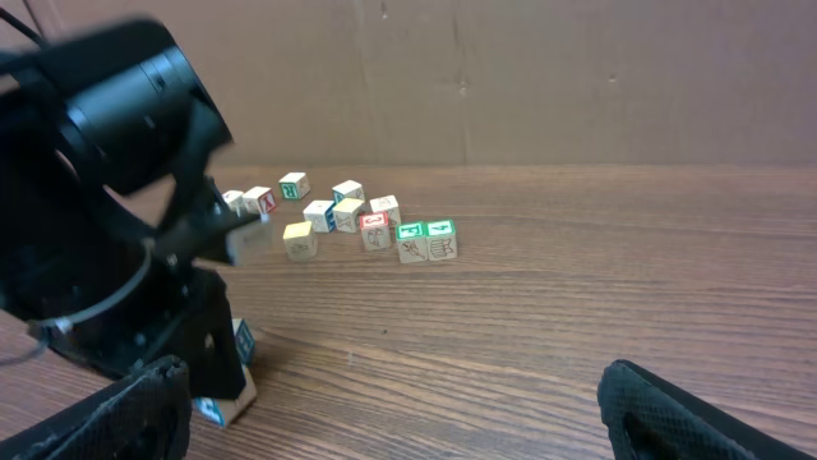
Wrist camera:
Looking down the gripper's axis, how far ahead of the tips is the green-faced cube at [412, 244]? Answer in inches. 12.2 in
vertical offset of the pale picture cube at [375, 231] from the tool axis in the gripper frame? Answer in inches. 4.8 in down
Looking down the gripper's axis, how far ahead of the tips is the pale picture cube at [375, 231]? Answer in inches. 13.5 in
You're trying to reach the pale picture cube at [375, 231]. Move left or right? left
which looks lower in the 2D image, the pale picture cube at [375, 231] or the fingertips the fingertips
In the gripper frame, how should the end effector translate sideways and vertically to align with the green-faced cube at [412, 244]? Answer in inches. 0.2 in right, 4.8 in down
